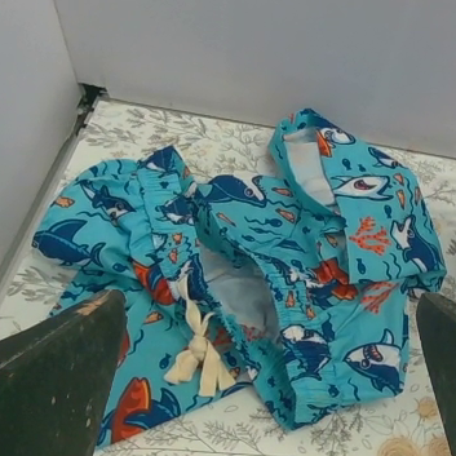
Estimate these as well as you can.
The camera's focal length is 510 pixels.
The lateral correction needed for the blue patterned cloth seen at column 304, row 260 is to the right.
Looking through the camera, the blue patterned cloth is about 49.1 centimetres away.
